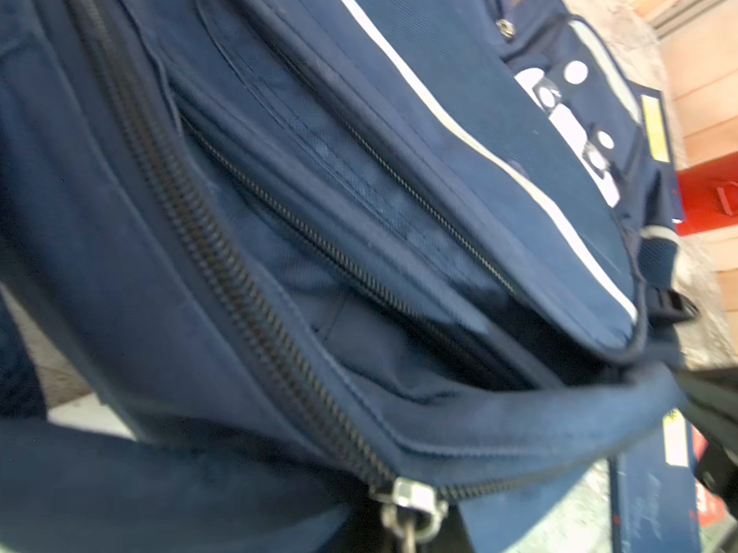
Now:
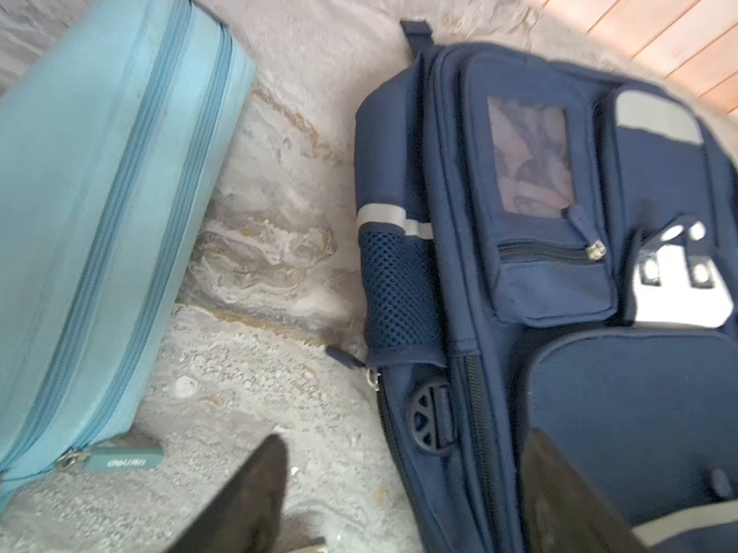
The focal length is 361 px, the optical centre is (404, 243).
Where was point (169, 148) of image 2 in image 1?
out of view
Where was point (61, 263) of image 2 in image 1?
out of view
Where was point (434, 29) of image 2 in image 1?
out of view
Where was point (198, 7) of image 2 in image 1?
out of view
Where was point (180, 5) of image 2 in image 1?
out of view
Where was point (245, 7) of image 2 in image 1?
out of view
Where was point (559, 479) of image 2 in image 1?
on the gripper
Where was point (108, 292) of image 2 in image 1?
out of view
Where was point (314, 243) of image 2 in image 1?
hidden
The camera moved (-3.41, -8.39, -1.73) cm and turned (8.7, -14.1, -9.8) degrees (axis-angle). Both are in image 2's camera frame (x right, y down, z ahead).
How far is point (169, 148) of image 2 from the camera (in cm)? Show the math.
Same point in image 1: out of view, so can't triangulate
Depth ≈ 17.5 cm
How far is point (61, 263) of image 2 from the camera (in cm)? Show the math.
Same point in image 1: out of view, so can't triangulate
Depth ≈ 14.3 cm
